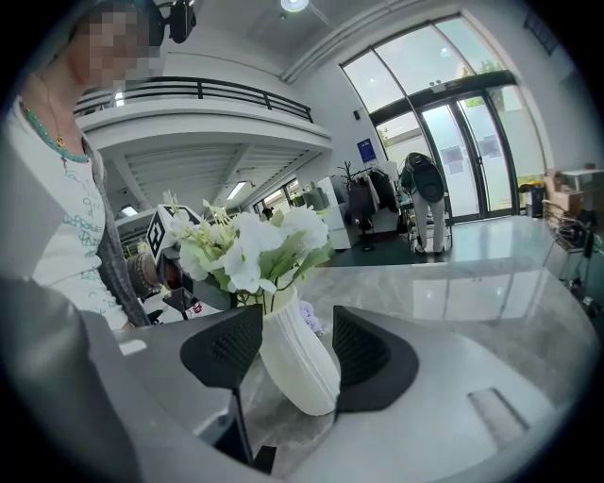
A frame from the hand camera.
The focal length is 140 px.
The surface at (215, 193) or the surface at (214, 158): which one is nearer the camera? the surface at (214, 158)
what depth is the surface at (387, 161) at about 7.4 feet
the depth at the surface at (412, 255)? about 5.9 feet
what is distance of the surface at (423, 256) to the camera about 5.4 feet
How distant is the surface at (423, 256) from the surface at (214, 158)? about 12.6 feet
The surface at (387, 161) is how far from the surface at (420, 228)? about 4.9 feet
